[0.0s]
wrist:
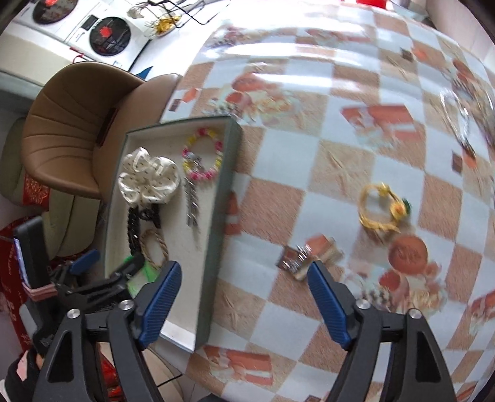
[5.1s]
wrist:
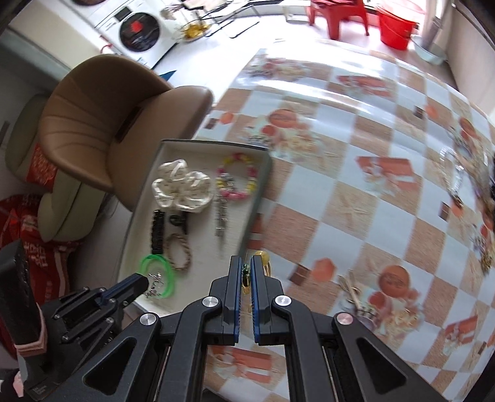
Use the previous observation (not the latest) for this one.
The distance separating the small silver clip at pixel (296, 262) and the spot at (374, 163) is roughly 132mm.
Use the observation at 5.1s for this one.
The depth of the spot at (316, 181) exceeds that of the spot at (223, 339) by 196mm.
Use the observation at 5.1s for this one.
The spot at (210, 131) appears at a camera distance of 346mm.
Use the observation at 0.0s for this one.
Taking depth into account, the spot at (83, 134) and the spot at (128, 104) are 264mm apart.
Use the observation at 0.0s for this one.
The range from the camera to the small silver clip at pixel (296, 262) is 193mm.
